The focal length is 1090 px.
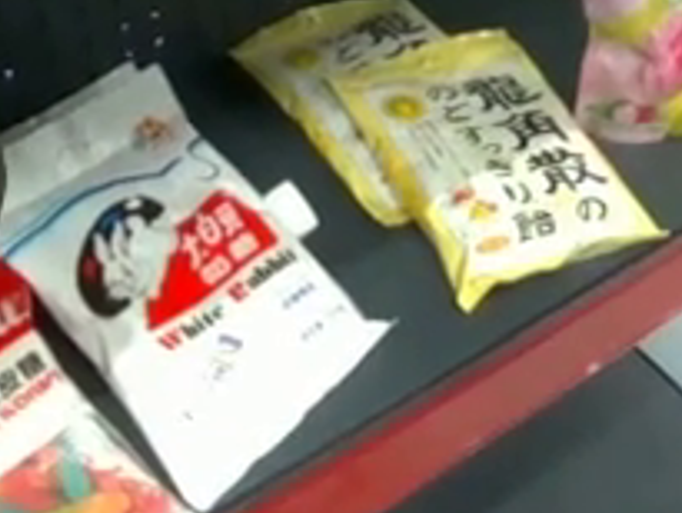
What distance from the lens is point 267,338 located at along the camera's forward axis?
52.5 cm

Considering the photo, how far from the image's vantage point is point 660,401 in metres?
0.924

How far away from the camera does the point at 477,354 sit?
1.813ft

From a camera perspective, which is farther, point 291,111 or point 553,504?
point 553,504

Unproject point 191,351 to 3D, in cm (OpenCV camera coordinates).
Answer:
(-7.1, 4.5, 51.2)

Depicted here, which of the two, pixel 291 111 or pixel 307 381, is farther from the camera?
pixel 291 111

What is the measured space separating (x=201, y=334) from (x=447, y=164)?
175mm

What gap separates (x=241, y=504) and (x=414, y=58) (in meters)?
0.302

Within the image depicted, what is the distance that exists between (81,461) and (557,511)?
0.486 meters

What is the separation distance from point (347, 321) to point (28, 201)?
17.3 cm

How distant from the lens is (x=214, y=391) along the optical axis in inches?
19.99

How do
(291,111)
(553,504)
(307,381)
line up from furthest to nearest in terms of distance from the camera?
(553,504) > (291,111) > (307,381)

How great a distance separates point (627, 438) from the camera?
0.903 m

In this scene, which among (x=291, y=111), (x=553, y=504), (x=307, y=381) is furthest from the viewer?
(x=553, y=504)

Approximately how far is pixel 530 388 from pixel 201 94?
271 mm

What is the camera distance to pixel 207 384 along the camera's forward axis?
0.508 metres

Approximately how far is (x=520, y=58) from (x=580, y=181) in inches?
4.20

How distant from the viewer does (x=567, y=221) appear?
0.586 metres

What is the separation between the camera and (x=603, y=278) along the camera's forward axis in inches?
22.97

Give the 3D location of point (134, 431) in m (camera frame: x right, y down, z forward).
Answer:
(-0.098, 0.084, 0.517)

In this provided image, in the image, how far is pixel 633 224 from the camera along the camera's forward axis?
0.594 metres

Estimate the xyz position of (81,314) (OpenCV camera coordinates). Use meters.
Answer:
(-0.123, 0.028, 0.515)
